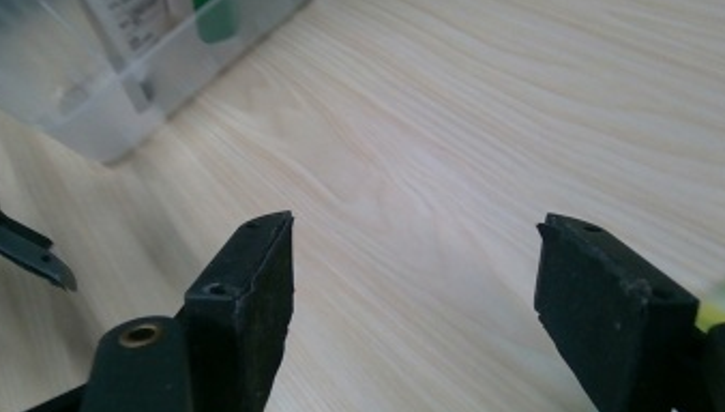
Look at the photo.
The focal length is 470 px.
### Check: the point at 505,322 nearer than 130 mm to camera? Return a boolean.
false

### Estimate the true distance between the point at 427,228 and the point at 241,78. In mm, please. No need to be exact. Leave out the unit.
196

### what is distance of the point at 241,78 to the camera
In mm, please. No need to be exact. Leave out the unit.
345

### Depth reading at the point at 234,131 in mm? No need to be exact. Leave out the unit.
316

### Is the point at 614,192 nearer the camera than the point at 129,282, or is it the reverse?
point at 614,192

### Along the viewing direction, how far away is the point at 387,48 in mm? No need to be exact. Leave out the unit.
315

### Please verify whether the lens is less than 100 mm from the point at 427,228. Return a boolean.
false

